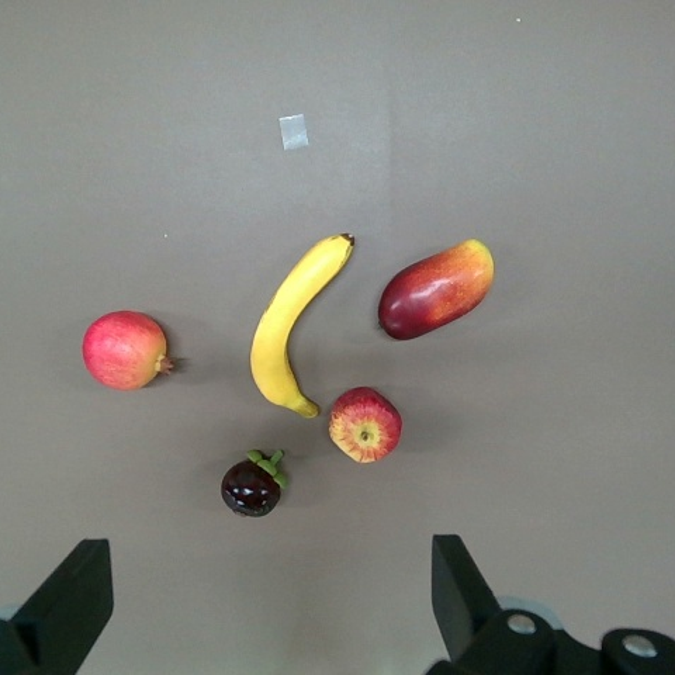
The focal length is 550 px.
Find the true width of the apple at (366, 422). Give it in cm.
Around 7.1 centimeters, I'd say.
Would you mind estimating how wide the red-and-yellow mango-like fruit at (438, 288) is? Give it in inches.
Just about 2.4 inches.
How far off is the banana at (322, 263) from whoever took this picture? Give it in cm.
It's about 51.3 centimeters away.
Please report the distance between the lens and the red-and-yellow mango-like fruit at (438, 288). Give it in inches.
I'd say 19.4 inches.
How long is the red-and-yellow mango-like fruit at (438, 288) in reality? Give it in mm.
My estimate is 115 millimeters.
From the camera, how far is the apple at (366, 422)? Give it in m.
About 0.516 meters.
